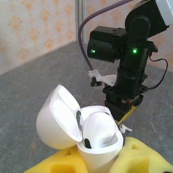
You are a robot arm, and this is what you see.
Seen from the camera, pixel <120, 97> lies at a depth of 380 mm.
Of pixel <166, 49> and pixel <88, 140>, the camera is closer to pixel <88, 140>.
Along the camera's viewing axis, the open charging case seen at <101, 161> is 73 mm out.
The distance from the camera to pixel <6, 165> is 395 mm.
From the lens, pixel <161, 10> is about 285 mm away.
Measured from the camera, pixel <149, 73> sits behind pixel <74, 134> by 624 mm.
